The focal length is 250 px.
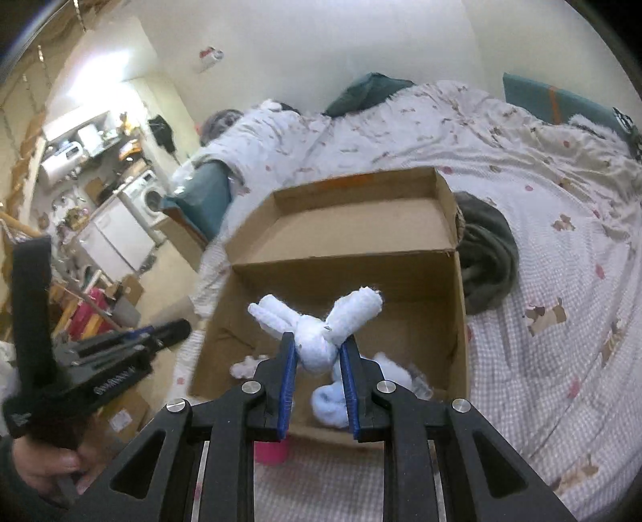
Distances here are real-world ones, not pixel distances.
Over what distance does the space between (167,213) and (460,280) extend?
2.098 feet

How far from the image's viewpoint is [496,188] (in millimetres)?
417

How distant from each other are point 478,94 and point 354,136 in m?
0.751

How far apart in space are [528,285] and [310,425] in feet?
1.132

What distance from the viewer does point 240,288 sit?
0.339m

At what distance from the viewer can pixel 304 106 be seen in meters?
1.316

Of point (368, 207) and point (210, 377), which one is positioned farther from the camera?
point (368, 207)

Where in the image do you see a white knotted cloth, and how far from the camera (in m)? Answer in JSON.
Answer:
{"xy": [317, 341], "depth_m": 0.115}

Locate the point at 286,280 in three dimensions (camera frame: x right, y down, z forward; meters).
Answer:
(-0.043, 0.002, 0.326)

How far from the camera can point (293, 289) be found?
34.3 cm

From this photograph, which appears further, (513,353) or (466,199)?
(466,199)

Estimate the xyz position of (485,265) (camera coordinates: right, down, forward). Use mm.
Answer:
(219, -17, 272)

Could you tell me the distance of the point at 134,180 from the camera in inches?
83.34

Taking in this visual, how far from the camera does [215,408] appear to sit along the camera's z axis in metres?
0.069

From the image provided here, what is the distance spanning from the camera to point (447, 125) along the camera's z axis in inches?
30.12

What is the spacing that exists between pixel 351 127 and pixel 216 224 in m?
0.861

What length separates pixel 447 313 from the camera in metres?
0.282

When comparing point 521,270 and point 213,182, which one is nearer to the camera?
point 521,270
